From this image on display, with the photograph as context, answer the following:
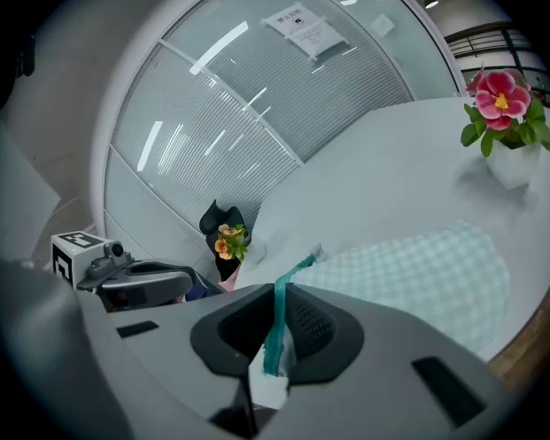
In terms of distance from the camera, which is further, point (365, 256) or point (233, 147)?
point (233, 147)

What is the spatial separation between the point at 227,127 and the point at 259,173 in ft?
1.248

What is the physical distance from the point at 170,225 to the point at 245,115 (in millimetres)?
1231

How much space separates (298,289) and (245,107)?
974 mm

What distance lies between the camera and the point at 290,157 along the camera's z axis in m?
0.829

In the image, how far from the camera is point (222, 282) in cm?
75.5

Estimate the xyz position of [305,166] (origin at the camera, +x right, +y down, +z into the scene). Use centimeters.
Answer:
(18.2, -32.4, 76.5)

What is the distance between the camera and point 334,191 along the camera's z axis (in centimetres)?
35.6

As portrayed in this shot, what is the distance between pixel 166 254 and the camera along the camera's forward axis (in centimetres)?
142.6

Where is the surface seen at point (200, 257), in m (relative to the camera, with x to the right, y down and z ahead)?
(-0.834, 0.418, 1.368)

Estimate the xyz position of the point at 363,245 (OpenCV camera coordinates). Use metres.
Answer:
(0.140, 0.042, 0.186)

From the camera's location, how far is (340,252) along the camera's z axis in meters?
0.214

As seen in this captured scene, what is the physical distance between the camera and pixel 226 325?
0.055m

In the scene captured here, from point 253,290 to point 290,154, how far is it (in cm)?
87.5

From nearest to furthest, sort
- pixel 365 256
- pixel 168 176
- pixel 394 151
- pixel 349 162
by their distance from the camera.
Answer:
pixel 365 256, pixel 394 151, pixel 349 162, pixel 168 176

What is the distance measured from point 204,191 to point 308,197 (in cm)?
87.1

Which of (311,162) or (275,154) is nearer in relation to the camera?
(311,162)

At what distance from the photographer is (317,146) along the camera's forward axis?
2.597 ft

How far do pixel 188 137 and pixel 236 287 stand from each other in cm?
102.3

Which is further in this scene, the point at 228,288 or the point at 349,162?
the point at 228,288

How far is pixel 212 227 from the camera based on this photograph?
99.4cm

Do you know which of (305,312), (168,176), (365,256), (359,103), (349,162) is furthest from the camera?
(168,176)

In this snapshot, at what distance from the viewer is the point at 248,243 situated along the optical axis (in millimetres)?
377
